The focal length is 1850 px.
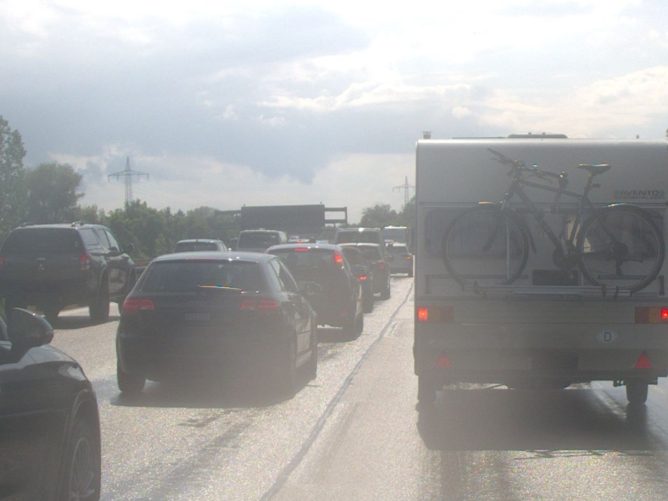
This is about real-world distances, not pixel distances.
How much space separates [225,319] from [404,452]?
4447mm

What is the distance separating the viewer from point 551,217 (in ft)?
48.7

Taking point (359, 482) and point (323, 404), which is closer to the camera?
point (359, 482)

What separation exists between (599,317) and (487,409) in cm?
117

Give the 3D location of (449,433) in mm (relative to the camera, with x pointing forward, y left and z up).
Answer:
(15026, -935, -1475)

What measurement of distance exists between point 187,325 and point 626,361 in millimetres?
4318

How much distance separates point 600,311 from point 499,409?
1.14 m

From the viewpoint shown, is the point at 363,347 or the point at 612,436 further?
the point at 363,347

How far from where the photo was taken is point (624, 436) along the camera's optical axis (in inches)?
589

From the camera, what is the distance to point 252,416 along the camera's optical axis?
52.0ft

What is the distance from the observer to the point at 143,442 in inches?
544

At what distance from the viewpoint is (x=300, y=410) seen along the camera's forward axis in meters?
16.5

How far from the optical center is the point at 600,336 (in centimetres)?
1505

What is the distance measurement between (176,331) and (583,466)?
5.91 metres

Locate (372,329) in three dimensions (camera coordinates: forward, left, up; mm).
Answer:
(28716, -601, -1215)

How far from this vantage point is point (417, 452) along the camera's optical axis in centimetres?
1328

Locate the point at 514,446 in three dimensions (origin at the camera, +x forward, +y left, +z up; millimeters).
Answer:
(13962, -1361, -1467)

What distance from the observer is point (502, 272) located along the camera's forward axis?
1513 cm

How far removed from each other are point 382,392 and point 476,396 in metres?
3.30

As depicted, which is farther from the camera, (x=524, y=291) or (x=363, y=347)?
(x=363, y=347)

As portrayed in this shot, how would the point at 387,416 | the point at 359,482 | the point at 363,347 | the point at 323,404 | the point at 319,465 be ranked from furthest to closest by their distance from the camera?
1. the point at 363,347
2. the point at 323,404
3. the point at 387,416
4. the point at 319,465
5. the point at 359,482

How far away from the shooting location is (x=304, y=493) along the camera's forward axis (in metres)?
11.1

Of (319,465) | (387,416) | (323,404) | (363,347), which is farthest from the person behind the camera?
(363,347)
